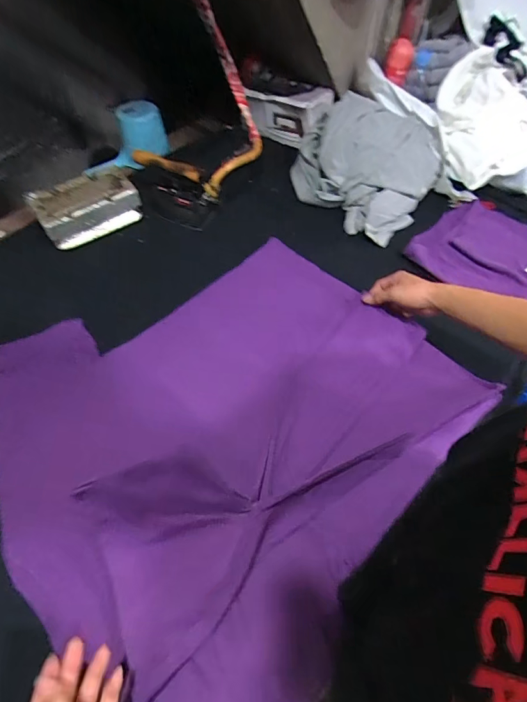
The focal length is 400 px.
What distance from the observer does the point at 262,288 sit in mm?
786

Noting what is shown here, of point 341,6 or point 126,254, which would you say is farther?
point 126,254

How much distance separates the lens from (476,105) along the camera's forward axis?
3.045 feet

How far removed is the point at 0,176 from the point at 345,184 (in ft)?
3.30

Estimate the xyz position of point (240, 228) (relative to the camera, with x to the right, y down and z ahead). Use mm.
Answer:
(-56, -295, 955)

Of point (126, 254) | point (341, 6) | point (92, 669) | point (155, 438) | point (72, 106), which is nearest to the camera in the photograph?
point (92, 669)

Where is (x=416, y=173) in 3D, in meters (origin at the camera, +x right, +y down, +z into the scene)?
(0.356, -0.415, 0.927)

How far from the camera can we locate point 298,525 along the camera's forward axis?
585 mm

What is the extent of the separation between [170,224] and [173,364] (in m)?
0.41

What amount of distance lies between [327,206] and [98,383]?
0.65 meters

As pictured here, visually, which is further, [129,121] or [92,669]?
[129,121]

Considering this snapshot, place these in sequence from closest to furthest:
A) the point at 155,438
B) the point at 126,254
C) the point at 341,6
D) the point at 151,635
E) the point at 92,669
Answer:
the point at 92,669, the point at 151,635, the point at 155,438, the point at 341,6, the point at 126,254

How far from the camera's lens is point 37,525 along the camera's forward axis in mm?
569

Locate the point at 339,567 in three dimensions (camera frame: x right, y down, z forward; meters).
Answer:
(0.109, 0.311, 0.570)

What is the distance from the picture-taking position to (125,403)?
0.65 m

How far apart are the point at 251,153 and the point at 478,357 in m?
0.67

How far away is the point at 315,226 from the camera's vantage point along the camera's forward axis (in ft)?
3.19

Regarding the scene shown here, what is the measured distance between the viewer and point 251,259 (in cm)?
83.5

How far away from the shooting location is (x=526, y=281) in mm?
795

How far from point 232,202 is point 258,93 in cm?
33.5

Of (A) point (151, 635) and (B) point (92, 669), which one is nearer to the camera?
(B) point (92, 669)

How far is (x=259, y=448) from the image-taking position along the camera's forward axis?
63.3cm

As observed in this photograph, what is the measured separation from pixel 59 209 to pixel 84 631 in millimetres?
799
